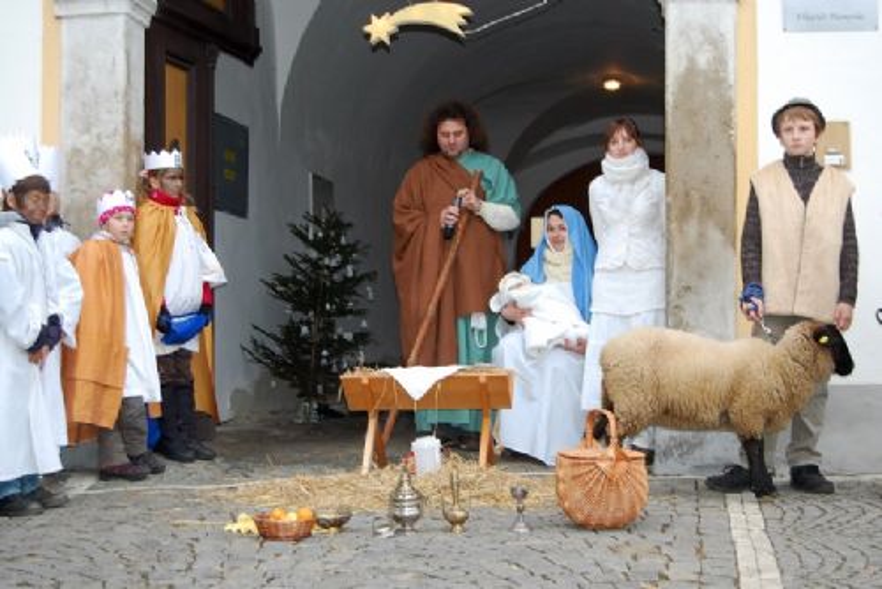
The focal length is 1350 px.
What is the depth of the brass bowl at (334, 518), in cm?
560.9
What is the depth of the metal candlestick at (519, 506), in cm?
559.0
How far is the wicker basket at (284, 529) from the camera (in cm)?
548.0
